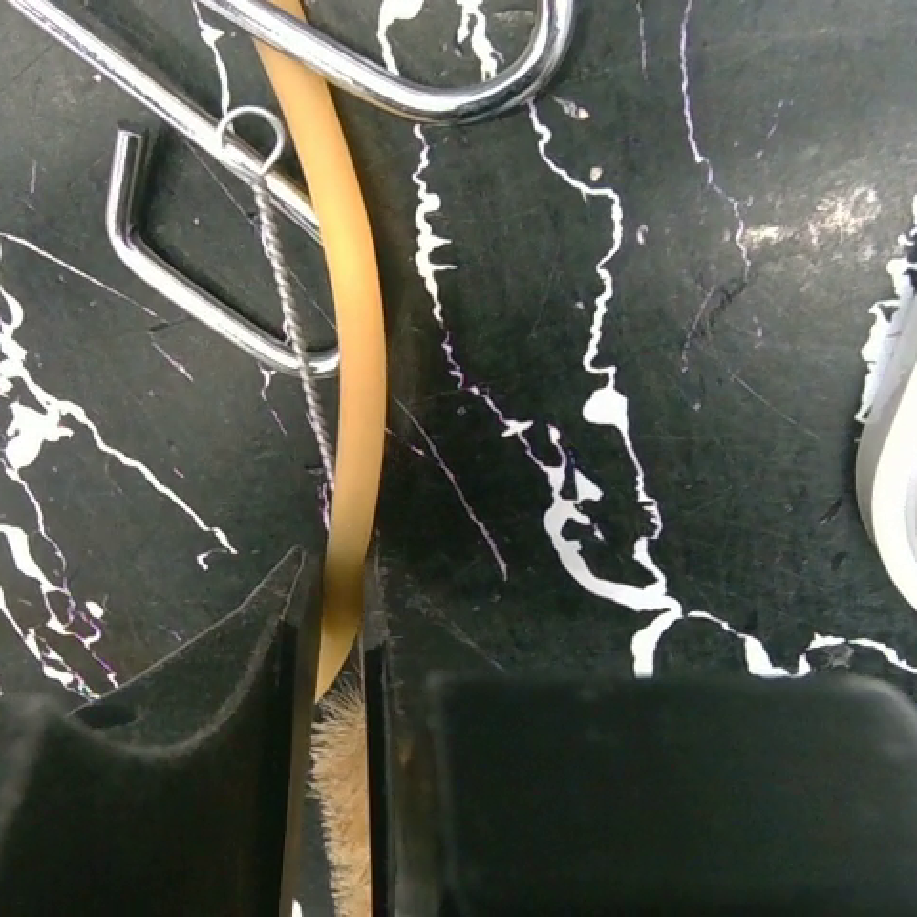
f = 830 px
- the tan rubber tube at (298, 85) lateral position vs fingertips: Left: 0.3cm
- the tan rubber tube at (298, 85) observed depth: 11.5cm
